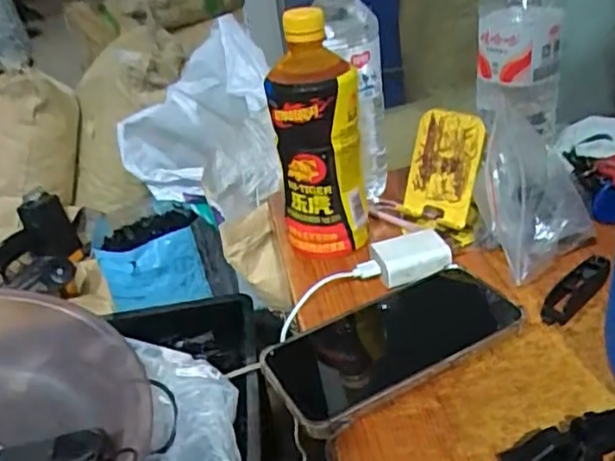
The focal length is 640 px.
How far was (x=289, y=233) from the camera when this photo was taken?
539 mm

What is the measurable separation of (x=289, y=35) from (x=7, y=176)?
101.0 centimetres

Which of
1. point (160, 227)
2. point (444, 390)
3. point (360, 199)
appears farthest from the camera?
point (160, 227)

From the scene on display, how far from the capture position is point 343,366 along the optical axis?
23.46 inches

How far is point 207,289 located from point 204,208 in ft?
0.431

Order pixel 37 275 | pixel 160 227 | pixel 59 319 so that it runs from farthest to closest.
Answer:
pixel 37 275
pixel 160 227
pixel 59 319

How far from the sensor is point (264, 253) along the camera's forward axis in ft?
2.257

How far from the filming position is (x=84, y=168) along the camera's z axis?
140.1 centimetres

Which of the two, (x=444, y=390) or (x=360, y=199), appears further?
(x=360, y=199)

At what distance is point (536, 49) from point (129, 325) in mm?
748

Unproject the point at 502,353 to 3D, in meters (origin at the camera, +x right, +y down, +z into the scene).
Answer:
(0.127, 0.081, 0.413)

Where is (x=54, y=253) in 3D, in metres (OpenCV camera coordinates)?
(-0.505, 0.047, 1.279)

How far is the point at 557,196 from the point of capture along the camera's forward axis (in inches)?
17.66

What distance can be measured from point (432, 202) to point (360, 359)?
169 mm

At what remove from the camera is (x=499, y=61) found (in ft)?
1.739

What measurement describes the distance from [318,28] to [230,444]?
0.508m

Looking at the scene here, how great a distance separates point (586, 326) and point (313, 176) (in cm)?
22.0

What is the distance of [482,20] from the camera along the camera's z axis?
20.57 inches

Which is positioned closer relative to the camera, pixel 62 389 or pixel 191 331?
pixel 62 389

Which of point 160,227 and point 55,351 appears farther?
point 160,227

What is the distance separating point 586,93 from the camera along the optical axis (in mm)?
582

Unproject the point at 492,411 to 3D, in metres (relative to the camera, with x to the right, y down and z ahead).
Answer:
(0.108, 0.106, 0.370)

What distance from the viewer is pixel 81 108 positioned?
1308 mm
